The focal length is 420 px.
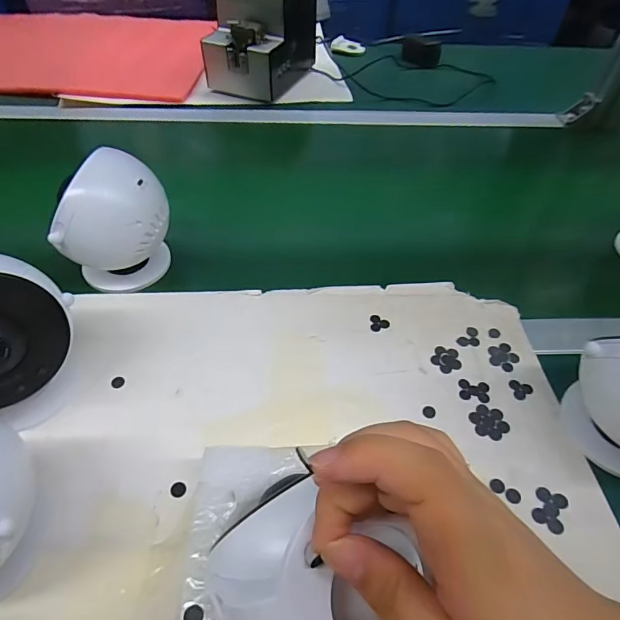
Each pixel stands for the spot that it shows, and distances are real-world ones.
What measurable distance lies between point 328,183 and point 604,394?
1.023m

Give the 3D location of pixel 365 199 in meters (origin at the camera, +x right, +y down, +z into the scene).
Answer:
(0.158, -0.316, 1.204)

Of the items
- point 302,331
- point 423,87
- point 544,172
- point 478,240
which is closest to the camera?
point 302,331

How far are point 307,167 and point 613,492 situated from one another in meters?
1.062

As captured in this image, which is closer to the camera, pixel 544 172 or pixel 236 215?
pixel 544 172

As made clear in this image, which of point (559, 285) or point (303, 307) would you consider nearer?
point (303, 307)

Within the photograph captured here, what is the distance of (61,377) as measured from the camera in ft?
1.117

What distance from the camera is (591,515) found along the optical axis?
11.65 inches

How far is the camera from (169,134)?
108.1 centimetres

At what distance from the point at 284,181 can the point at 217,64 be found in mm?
531

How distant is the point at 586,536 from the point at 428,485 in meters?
0.246

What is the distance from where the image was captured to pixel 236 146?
3.756 feet

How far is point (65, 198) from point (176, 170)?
858mm

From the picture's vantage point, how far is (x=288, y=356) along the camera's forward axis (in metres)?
0.370

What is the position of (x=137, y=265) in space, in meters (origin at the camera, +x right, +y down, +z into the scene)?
(-0.179, -0.046, 0.438)

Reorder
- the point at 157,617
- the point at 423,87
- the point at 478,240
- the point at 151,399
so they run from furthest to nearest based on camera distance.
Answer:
1. the point at 478,240
2. the point at 423,87
3. the point at 151,399
4. the point at 157,617

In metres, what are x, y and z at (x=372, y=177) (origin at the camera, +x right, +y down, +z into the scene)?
(0.173, -0.370, 1.178)

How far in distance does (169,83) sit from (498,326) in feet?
2.628

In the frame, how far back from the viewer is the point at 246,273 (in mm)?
1276

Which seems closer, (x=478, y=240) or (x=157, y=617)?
(x=157, y=617)

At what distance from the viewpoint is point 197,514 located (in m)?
0.253

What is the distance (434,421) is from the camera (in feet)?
1.107

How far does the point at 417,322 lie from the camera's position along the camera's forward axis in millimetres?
398
